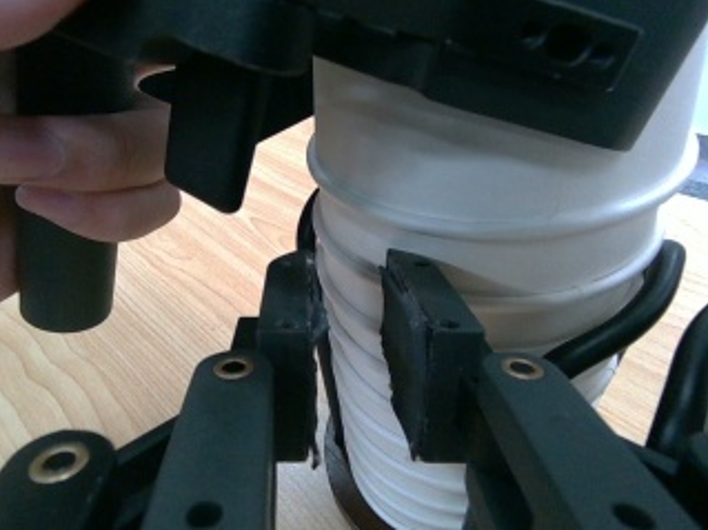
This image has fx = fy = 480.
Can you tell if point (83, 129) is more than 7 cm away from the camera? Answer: yes
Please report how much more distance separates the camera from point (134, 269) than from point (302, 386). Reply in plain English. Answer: Something like 26.0 cm.
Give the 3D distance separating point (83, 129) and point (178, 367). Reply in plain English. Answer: That's roughly 19.4 cm.
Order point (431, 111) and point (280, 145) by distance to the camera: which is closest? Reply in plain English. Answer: Point (431, 111) is closer to the camera.
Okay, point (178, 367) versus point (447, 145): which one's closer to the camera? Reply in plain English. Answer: Point (447, 145) sits closer.
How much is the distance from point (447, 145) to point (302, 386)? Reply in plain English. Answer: They're about 4.3 cm apart.
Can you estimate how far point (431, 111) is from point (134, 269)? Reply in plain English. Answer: I'd say 31.4 cm.
